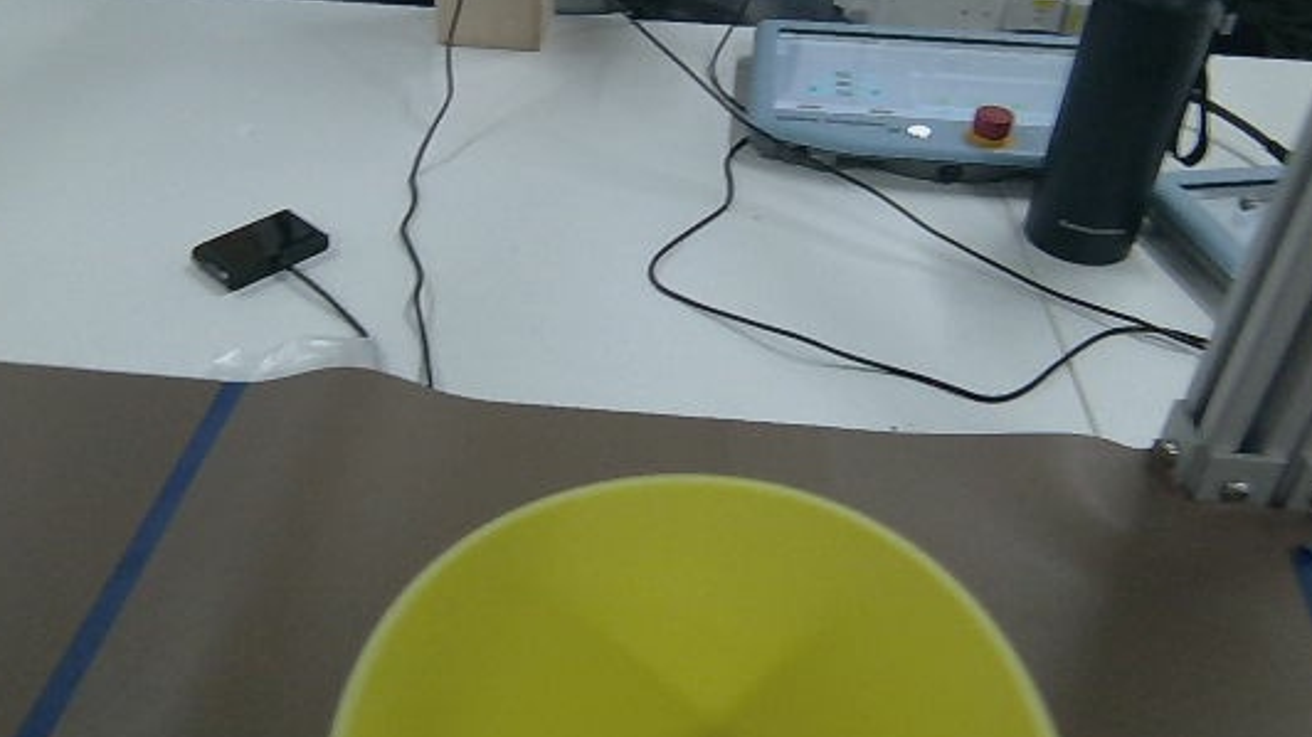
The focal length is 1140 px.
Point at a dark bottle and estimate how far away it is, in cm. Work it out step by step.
Position in the image: (1155, 13)
Endpoints: (1075, 54), (1187, 99)
Span in pixels = sqrt((1187 - 1075)^2 + (99 - 54)^2) = 121 px
Real span ≈ 7.0 cm
Depth = focal length * real span / span in pixels = 1140 * 7.0 / 121 = 66.0 cm
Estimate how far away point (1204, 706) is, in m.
0.351
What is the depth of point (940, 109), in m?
0.870
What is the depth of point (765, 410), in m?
0.630
